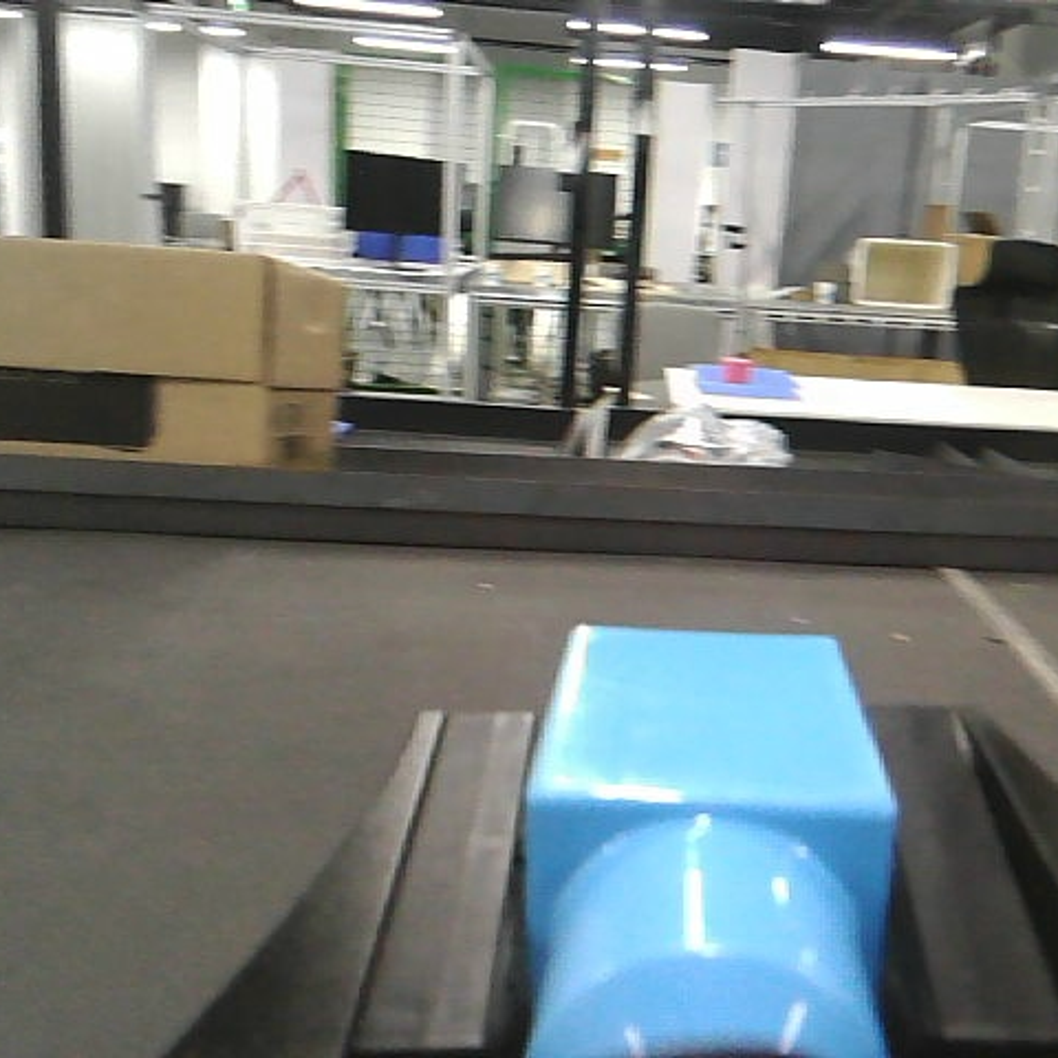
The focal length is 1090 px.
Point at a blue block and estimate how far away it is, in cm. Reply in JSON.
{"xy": [710, 825], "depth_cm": 8.4}
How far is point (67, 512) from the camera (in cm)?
110.5
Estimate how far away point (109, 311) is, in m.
1.088
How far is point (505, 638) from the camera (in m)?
0.940
